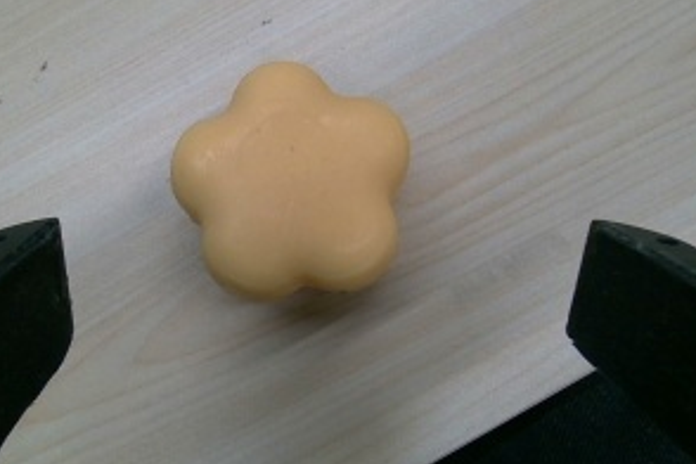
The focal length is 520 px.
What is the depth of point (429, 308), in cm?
15.5
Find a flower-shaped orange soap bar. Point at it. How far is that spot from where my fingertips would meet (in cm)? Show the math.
Where the fingertips would meet: pixel (330, 246), depth ≈ 11.2 cm
Flower-shaped orange soap bar: pixel (290, 166), depth ≈ 12.8 cm
Forward = object depth - fingertip depth = 12.8 - 11.2 = 1.6 cm
Right of the fingertips ≈ -0.8 cm
Down from the fingertips ≈ -1.9 cm
Straight-line distance = √(forward² + right² + down²) = √(1.6² + (-0.8)² + (-1.9)²) = 2.6 cm
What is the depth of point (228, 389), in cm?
15.6
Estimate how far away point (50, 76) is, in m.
0.176
